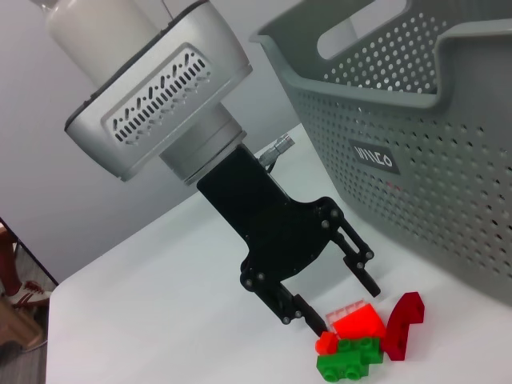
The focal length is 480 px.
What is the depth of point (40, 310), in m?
2.40
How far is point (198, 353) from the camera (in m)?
0.43
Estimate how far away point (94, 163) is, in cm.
78.3
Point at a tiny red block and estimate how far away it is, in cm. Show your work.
Location: (408, 312)
Edge pixels: (388, 355), (418, 294)
Apparent size = sqrt((418 - 388)^2 + (355 - 294)^2) = 68 px
Actual size: about 4.9 cm
Distance from the camera = focal length * actual size / apparent size = 480 * 4.9 / 68 = 34.6 cm
